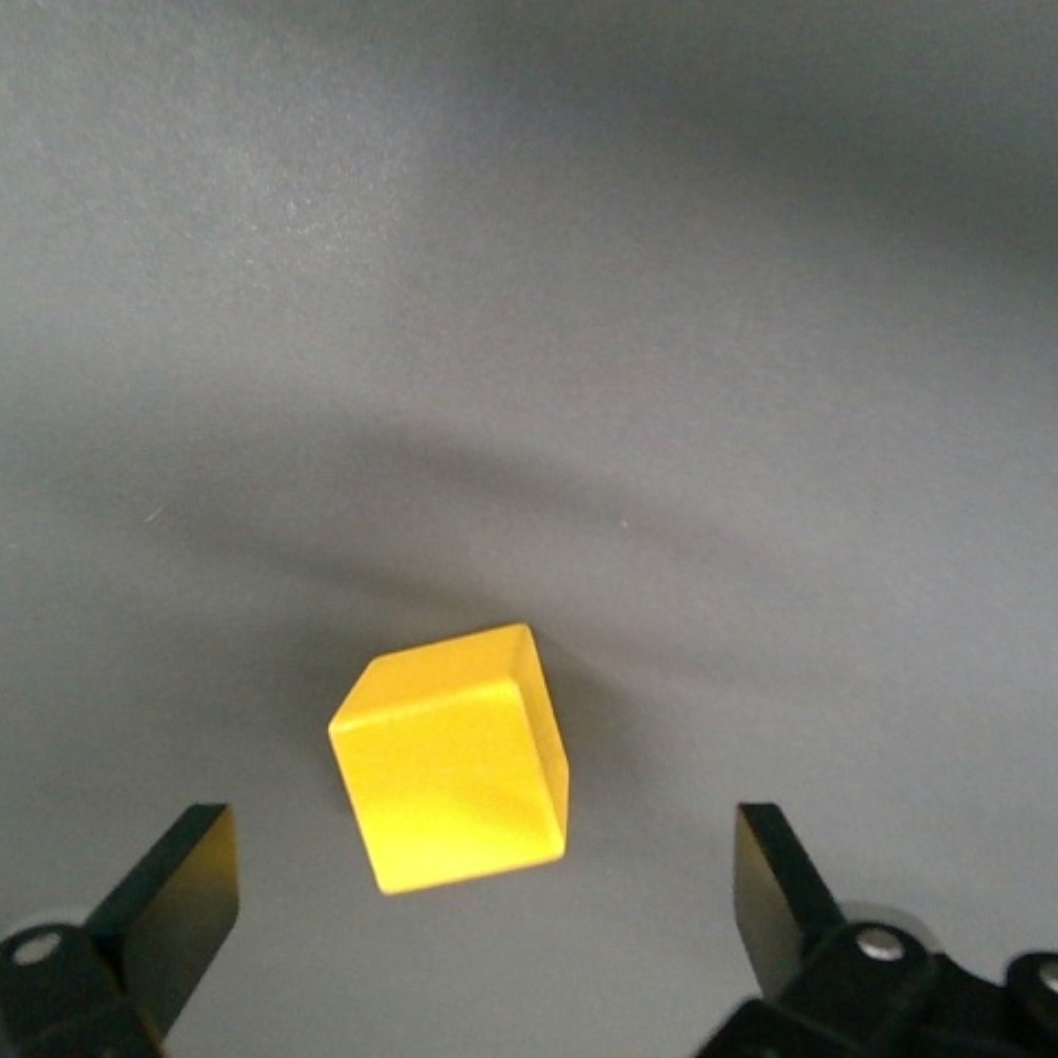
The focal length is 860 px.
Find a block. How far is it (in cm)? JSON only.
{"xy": [452, 757], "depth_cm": 20.8}
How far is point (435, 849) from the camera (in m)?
0.214
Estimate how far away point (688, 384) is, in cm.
24.2
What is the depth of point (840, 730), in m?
0.257
